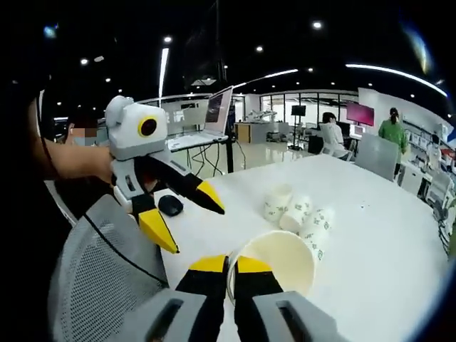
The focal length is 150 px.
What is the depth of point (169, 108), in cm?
502.9
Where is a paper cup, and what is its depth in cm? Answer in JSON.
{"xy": [278, 199], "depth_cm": 32.8}
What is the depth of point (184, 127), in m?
5.281
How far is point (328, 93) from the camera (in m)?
3.635
